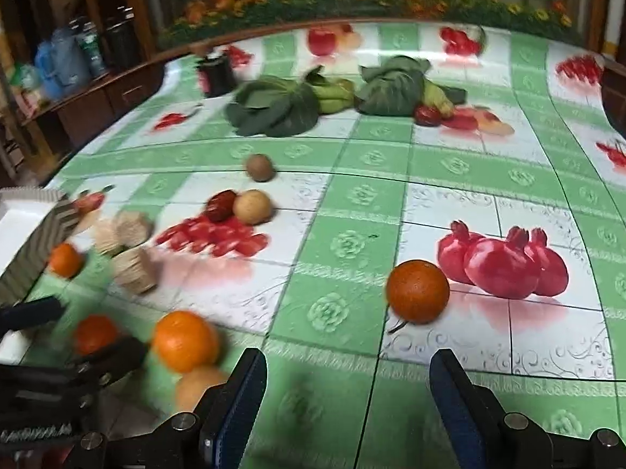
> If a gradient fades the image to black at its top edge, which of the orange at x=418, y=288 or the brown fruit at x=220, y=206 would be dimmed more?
the brown fruit
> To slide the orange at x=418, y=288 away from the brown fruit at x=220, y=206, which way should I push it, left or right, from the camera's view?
right
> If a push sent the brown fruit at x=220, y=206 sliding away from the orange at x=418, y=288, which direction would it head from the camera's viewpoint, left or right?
left
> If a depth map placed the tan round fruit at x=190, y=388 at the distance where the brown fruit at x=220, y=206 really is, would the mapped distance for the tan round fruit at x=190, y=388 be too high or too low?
too high
